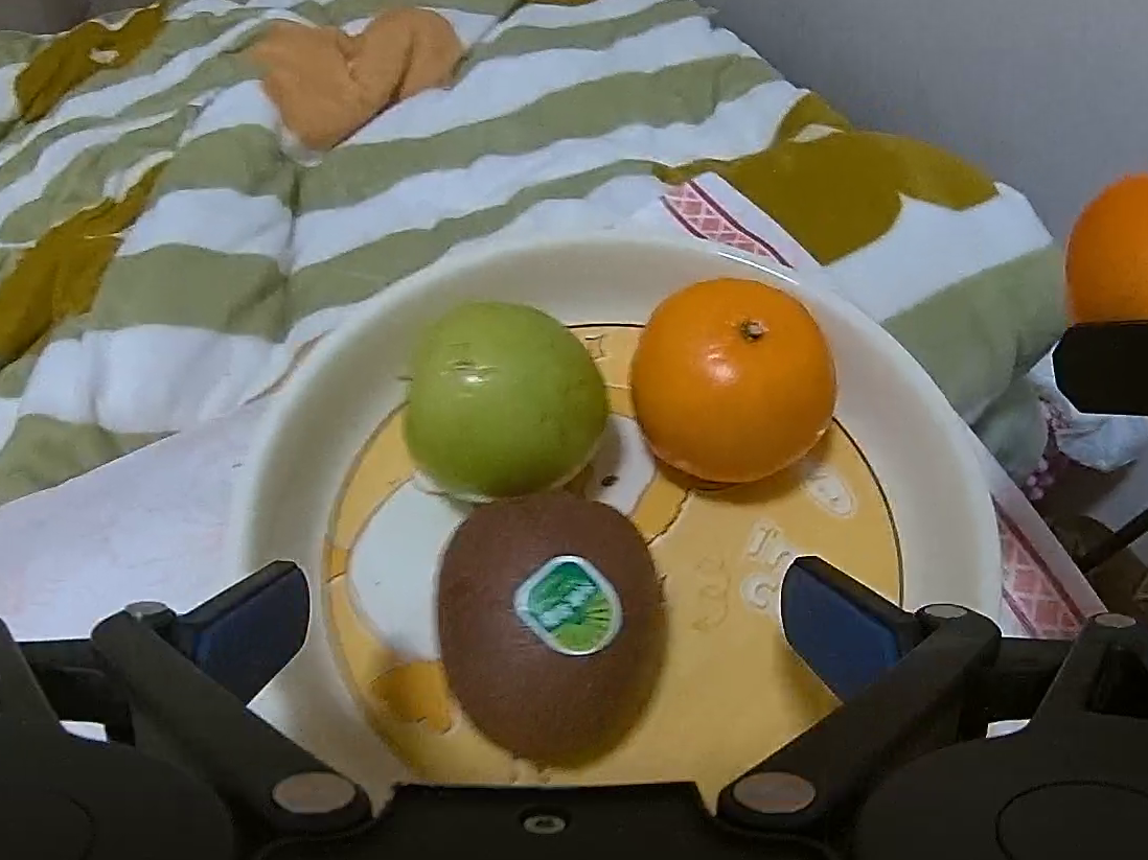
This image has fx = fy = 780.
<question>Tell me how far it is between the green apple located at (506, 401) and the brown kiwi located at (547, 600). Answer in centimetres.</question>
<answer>About 5.3 cm</answer>
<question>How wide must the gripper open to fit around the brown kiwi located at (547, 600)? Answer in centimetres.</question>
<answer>About 4.9 cm</answer>
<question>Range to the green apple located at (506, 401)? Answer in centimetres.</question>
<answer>About 19.2 cm</answer>
